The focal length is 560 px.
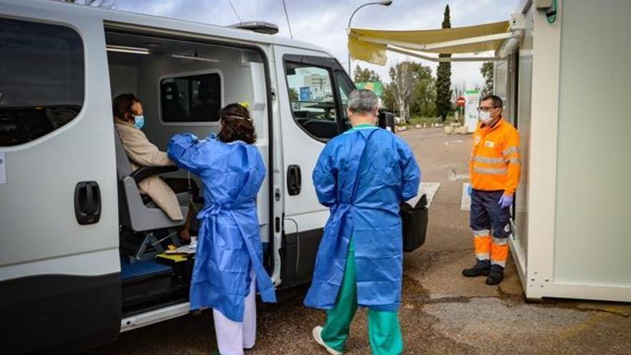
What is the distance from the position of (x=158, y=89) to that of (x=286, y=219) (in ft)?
6.58

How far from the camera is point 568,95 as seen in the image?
4559 mm

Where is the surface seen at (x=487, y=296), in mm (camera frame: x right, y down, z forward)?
(1552, 1075, 5094)

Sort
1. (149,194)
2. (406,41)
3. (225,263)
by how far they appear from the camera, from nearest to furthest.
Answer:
(225,263) → (149,194) → (406,41)

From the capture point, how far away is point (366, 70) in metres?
62.3

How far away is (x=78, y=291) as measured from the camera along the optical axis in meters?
3.08

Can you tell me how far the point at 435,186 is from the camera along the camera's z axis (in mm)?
12352

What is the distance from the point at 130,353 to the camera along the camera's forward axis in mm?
4008

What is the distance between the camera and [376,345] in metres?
3.56

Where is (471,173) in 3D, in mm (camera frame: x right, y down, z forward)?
(1558, -43, 5633)

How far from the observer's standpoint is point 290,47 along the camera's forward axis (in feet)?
14.7

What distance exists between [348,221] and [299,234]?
92 centimetres

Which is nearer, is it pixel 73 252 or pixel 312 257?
pixel 73 252

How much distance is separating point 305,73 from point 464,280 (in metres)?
2.60

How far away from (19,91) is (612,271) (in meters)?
4.50

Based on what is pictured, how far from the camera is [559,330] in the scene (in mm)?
4250

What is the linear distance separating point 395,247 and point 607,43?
8.21ft

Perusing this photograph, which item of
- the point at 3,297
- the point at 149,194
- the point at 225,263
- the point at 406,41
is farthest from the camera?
the point at 406,41

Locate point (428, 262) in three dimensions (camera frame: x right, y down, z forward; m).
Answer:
(1.26, 0.95, 6.28)

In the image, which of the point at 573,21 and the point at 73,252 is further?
the point at 573,21

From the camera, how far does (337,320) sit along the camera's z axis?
3779 mm

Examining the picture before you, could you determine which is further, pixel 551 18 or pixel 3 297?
pixel 551 18

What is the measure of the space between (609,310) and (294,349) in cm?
260
